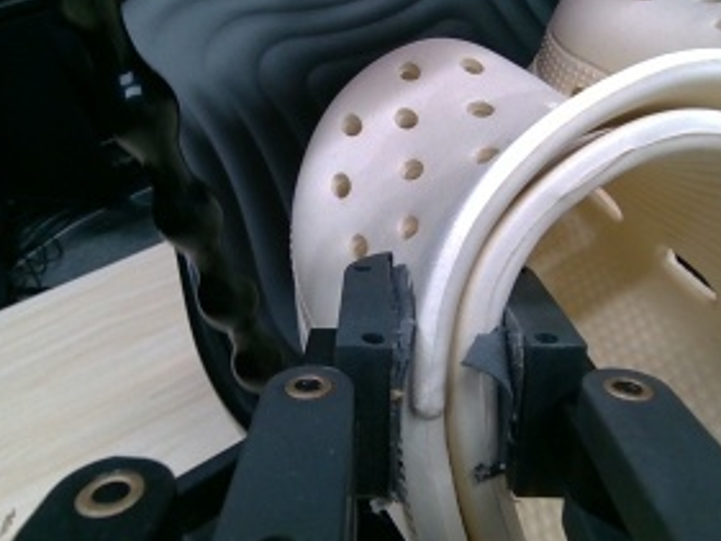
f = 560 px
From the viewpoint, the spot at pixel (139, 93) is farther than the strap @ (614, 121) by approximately 22mm.
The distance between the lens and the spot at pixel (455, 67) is 169mm.
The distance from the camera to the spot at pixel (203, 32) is 296mm.
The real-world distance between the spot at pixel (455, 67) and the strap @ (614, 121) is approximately 86mm.
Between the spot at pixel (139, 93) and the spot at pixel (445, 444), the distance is 90mm.
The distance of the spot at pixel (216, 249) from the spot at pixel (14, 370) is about 366mm.
